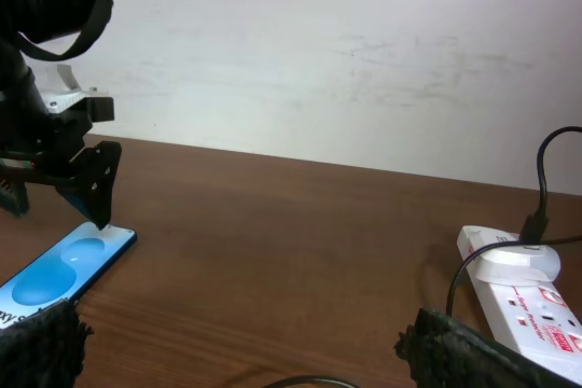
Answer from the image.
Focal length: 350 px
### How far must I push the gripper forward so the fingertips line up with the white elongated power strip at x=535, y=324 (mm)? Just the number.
140

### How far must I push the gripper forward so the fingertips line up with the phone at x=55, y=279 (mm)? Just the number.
197

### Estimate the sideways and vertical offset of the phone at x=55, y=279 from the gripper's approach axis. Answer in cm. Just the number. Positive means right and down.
(-18.7, 14.4)

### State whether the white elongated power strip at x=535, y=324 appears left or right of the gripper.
right

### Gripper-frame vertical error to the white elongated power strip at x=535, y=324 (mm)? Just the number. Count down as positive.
142

